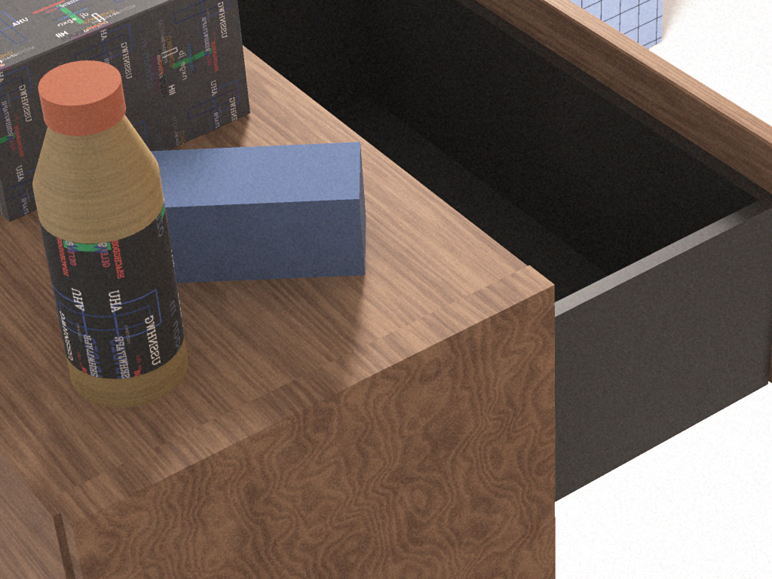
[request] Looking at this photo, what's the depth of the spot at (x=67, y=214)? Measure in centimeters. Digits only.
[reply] 75
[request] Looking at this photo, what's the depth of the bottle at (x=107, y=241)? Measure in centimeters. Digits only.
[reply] 75
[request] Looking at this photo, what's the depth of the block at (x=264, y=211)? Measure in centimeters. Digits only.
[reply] 84
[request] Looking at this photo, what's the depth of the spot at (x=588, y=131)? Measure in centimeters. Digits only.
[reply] 106
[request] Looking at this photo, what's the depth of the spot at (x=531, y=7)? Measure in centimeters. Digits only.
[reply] 108
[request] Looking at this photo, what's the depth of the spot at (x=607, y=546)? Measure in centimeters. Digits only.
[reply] 270
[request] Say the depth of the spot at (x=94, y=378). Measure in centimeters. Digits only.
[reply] 80
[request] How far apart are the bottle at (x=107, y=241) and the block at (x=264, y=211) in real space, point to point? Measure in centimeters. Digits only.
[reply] 10
